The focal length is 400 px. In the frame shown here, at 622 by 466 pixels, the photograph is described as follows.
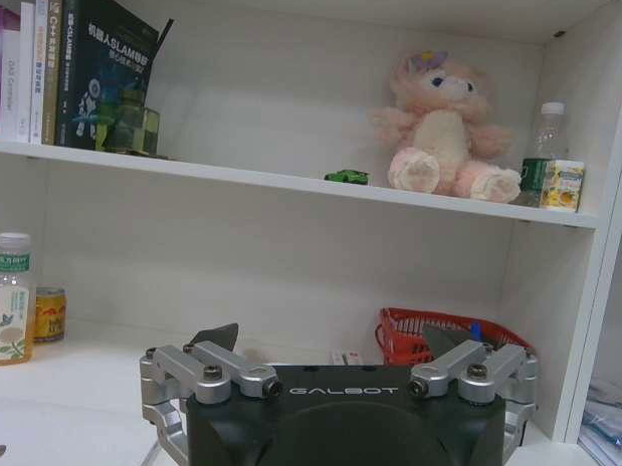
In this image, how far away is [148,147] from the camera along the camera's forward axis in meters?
0.688

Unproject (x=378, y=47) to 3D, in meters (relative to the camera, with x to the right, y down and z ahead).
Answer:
(0.132, -0.364, 0.780)

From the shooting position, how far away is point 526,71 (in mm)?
777

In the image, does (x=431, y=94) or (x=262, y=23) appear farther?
(x=262, y=23)

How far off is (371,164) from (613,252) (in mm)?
427

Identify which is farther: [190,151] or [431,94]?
[190,151]

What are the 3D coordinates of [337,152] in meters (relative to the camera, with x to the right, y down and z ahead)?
(0.053, -0.162, 0.799)

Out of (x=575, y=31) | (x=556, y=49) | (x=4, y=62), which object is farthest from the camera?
(x=556, y=49)

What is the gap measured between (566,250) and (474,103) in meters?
0.289

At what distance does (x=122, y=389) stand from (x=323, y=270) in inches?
16.49

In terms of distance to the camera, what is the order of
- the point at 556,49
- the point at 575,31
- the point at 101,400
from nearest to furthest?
the point at 101,400
the point at 575,31
the point at 556,49

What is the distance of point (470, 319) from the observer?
815 millimetres

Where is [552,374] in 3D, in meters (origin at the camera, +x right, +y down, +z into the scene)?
(0.382, 0.224, 0.617)

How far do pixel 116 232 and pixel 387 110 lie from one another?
0.595 metres

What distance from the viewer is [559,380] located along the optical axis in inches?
23.56

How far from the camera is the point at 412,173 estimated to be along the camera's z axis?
1.943 ft

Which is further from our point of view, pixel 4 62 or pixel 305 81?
pixel 305 81

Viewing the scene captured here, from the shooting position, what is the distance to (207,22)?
0.782 m

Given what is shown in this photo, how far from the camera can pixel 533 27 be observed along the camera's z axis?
0.712 m

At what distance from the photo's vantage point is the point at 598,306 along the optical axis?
575 mm

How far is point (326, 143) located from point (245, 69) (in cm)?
21.5

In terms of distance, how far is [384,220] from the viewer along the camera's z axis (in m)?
0.812

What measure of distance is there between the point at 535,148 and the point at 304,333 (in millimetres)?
555
